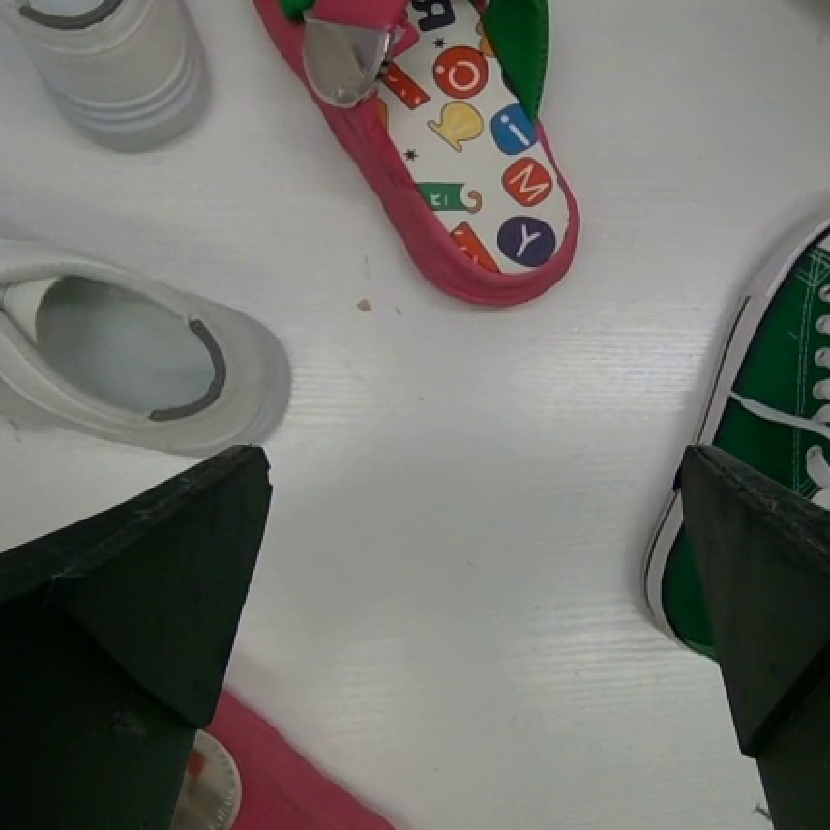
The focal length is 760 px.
How far ahead of the fingertips is the flip-flop at 422,74, measured along the gripper's pointing direction?
A: 9.8 in B: 14.3 in
A
would 2.5 in of forward travel leave the gripper short of the green sneaker at 827,374
A: Yes B: No
A
tool tip to the white sneaker at 0,322, distance please
A: 6.1 in B: 8.6 in
B
Report fingertip-to-insole at 120,347 range.
A: 10.3 in B: 5.1 in C: 2.5 in
A
